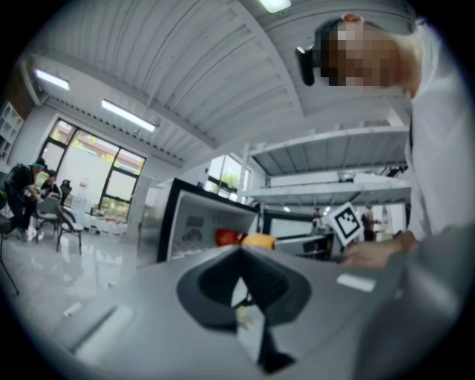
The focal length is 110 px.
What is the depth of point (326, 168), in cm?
111.4
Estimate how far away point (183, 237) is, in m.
0.423
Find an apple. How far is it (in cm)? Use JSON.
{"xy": [227, 236], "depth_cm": 39.1}
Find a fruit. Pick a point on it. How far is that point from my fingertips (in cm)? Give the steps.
Where the fingertips would meet: pixel (246, 241), depth: about 11.0 cm
Fruit: pixel (257, 240), depth: about 21.4 cm
Ahead = object depth - fingertip depth = 21.4 - 11.0 = 10.4 cm
Right of the fingertips: about 3.0 cm
Down from the fingertips: about 4.8 cm
Straight-line distance = sqrt(ahead^2 + right^2 + down^2) = sqrt(10.4^2 + 3.0^2 + 4.8^2) = 11.8 cm
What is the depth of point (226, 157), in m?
4.613
